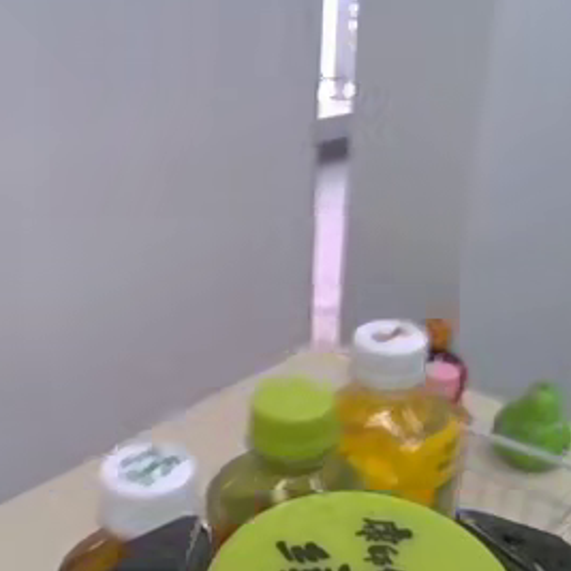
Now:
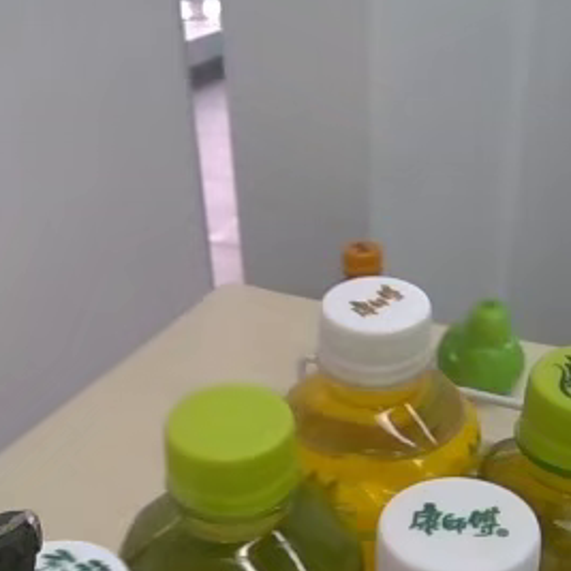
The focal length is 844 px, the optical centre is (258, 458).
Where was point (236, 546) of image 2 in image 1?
[267, 474]
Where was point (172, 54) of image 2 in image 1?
[304, 137]
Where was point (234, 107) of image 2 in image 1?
[352, 186]
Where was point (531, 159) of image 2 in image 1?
out of view
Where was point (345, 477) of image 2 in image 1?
[355, 455]
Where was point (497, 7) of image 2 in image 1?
out of view
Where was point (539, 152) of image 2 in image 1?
out of view
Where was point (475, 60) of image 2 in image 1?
out of view
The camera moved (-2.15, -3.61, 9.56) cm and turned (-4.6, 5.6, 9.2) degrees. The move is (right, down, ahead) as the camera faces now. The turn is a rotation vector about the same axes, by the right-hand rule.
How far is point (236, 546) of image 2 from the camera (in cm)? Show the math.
Match in image 1: (267, 474)
Lens distortion: small
Corrected for the turn = (267, 474) rotated by (4.6, -5.6, -9.2) degrees = (182, 411)
Disparity in y = 411 - 546 = -135 px
Pixels from centre = 411 - 458 = -47 px
Depth = (focal length · move down - pixels from centre · move ahead) / disparity = (844 · (-3.61) - (-47) · 9.56) / (-135) = (-3046.84 - (-449.32)) / (-135) = -2597.52 / (-135) = 19.2 cm
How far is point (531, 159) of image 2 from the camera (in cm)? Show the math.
Match in image 1: out of view, so can't triangulate
Depth ≈ 91.9 cm
